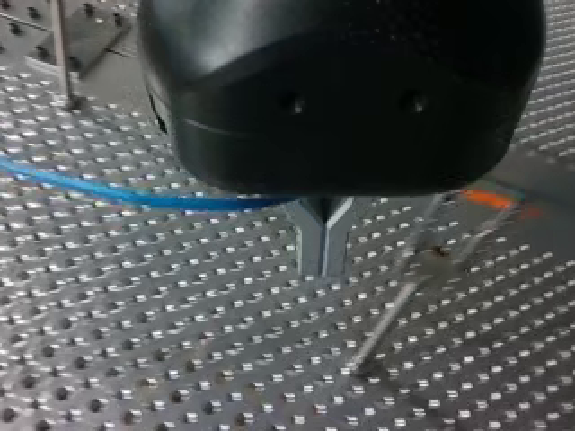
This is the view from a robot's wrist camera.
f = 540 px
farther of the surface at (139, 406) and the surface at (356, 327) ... surface at (356, 327)
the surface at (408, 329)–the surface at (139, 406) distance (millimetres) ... 185
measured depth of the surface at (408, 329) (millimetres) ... 377
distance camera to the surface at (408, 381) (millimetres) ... 351
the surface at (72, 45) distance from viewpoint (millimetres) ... 494
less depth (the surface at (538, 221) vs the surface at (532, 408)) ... surface at (532, 408)
